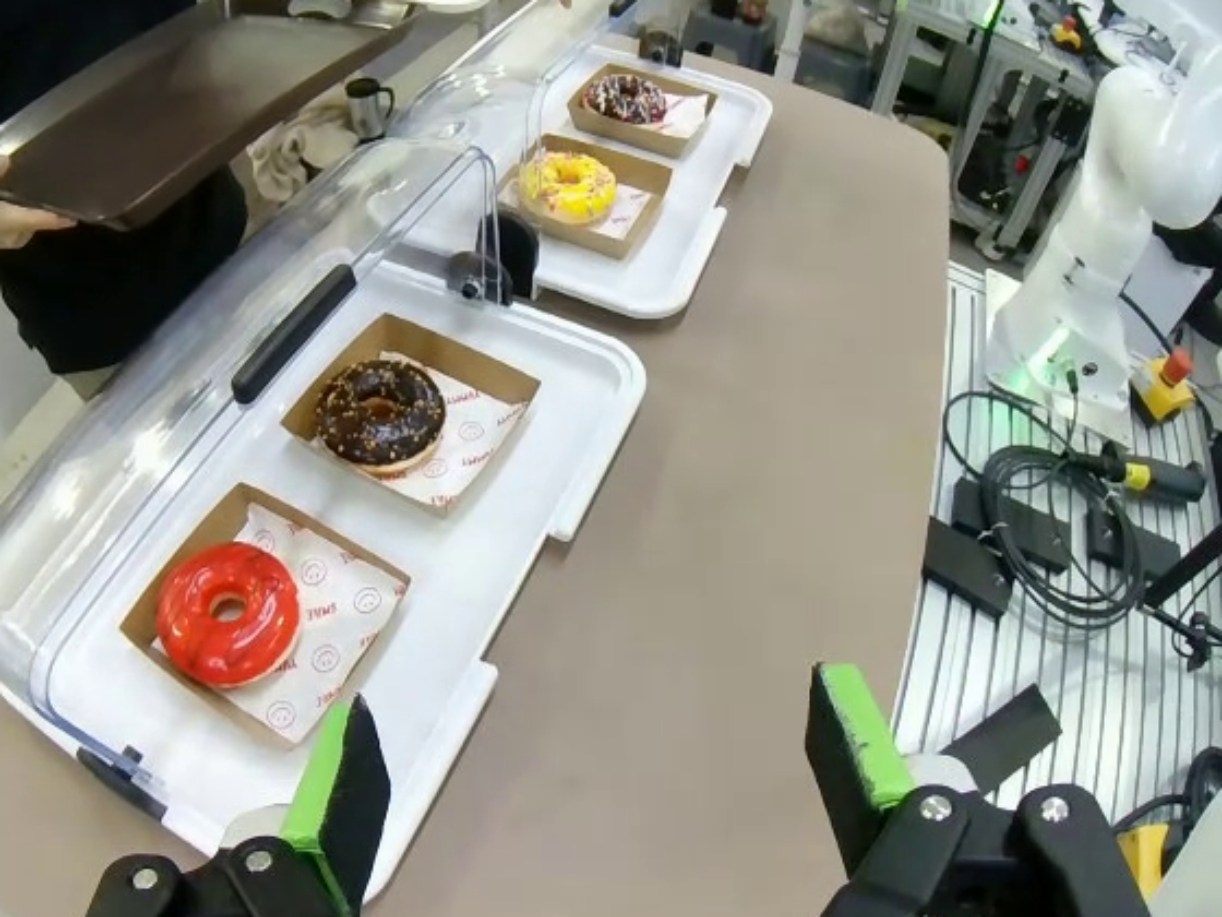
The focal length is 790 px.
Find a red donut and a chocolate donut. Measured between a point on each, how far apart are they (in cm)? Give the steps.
Red donut: at (228, 610), depth ≈ 47.4 cm
Chocolate donut: at (378, 411), depth ≈ 57.7 cm
Difference in the image plane ≈ 15.5 cm
Depth difference = 57.7 - 47.4 = 10.3 cm
Straight-line distance = sqrt(difference in the image plane^2 + depth difference^2) = sqrt(15.5^2 + 10.3^2) = 18.6 cm
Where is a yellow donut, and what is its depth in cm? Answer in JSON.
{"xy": [568, 182], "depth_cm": 80.2}
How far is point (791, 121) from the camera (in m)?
1.09
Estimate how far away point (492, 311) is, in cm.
67.8
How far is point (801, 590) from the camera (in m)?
0.58
